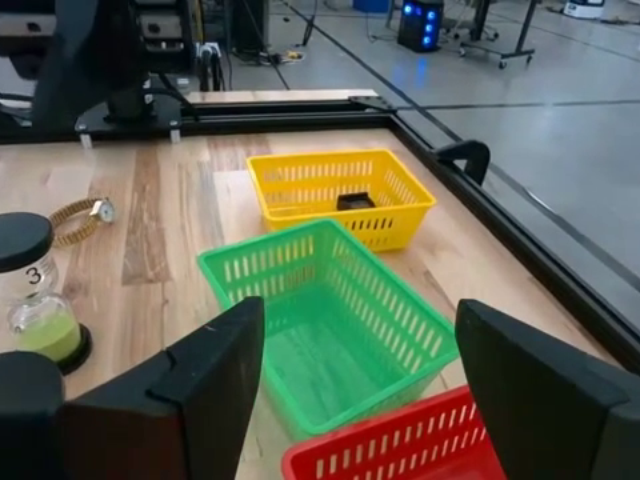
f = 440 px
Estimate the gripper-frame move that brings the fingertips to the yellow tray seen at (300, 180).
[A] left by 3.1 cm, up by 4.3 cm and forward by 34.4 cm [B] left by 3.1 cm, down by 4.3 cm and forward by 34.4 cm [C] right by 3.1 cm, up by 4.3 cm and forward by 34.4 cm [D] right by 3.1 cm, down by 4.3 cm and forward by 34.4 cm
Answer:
B
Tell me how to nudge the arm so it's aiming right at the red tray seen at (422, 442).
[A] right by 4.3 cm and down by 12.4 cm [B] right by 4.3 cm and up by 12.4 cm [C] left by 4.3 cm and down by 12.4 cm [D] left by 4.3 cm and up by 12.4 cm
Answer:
A
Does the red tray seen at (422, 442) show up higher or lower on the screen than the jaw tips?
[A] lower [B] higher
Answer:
A
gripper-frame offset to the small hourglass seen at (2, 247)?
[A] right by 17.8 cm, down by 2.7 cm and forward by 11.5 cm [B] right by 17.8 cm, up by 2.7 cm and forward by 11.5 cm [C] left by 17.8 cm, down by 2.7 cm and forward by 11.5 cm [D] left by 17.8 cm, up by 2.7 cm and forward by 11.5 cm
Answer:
C
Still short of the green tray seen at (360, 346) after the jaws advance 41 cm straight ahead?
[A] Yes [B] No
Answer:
B
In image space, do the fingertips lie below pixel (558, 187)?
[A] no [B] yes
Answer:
B
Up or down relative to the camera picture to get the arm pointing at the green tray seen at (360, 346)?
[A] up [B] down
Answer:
B
